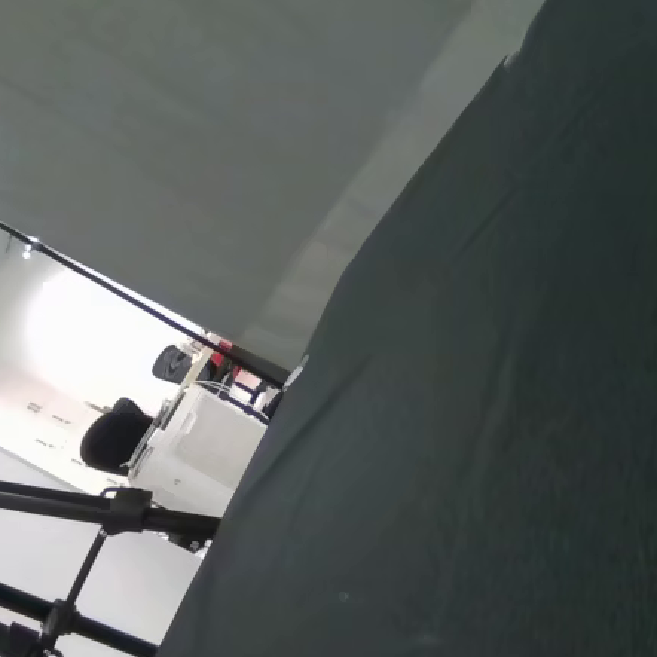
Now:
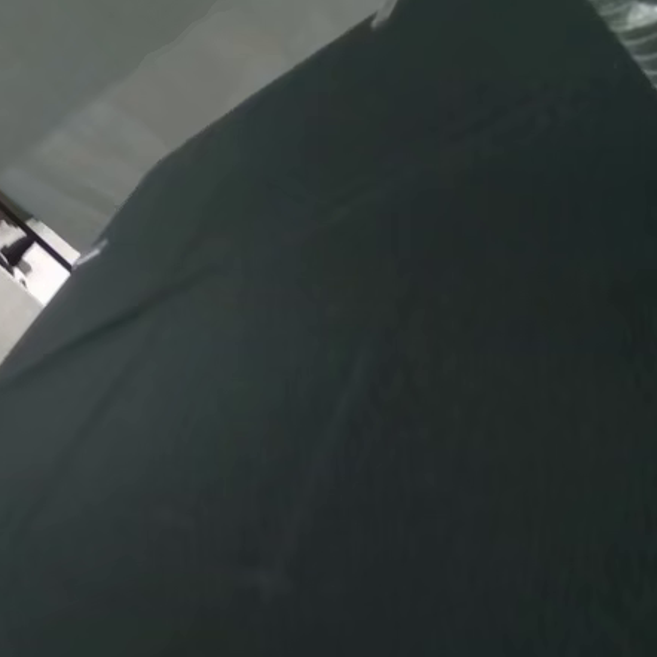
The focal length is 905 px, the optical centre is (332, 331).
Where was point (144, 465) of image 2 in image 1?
[332, 547]
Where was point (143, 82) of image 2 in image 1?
[343, 216]
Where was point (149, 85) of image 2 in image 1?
[349, 217]
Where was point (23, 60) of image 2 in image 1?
[236, 230]
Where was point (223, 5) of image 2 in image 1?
[396, 121]
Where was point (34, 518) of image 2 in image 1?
[250, 629]
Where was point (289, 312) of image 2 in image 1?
[445, 349]
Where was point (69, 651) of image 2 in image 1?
out of view
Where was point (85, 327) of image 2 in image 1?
[291, 436]
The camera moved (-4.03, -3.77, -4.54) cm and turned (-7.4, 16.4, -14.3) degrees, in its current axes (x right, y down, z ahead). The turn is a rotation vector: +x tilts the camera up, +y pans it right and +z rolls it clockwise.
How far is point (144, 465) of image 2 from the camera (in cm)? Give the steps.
In image 1: (332, 547)
Lens distortion: small
Without the rotation = (332, 547) rotated by (7.4, -16.4, 14.3) degrees = (30, 395)
Disparity in x = 30 - 144 = -114 px
Pixels from centre = 30 - 332 = -302 px
Depth = (focal length · move right - pixels from centre · move ahead) / disparity = (905 · (-4.03) - (-302) · (-4.54)) / (-114) = (-3647.15 - 1371.08) / (-114) = -5018.23 / (-114) = 44.0 cm
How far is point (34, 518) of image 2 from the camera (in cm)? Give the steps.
In image 1: (250, 629)
Lens distortion: small
Without the rotation = (250, 629) rotated by (7.4, -16.4, 14.3) degrees = (-78, 459)
Disparity in x = -78 - 34 = -112 px
Pixels from centre = -78 - 332 = -410 px
Depth = (focal length · move right - pixels from centre · move ahead) / disparity = (905 · (-4.03) - (-410) · (-4.54)) / (-112) = (-3647.15 - 1861.4) / (-112) = -5508.55 / (-112) = 49.2 cm
